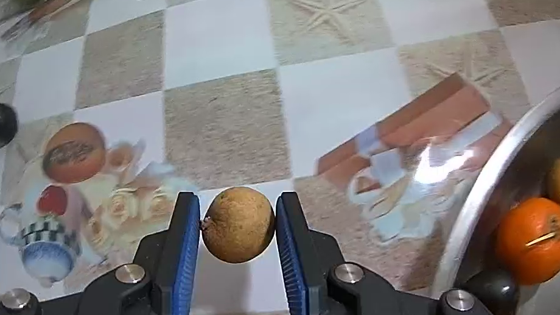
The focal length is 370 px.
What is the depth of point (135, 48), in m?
0.236
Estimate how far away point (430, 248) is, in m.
0.141
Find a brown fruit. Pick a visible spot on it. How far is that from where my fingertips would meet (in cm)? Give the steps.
Where the fingertips would meet: at (236, 210), depth ~ 12.9 cm
Brown fruit: at (238, 223), depth ~ 11.5 cm
Forward = object depth - fingertip depth = 11.5 - 12.9 = -1.4 cm
Right of the fingertips ~ 0.1 cm
Down from the fingertips ~ 0.1 cm
Straight-line distance = sqrt(forward**2 + right**2 + down**2) = sqrt((-1.4)**2 + 0.1**2 + 0.1**2) = 1.4 cm
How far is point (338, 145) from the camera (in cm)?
17.3
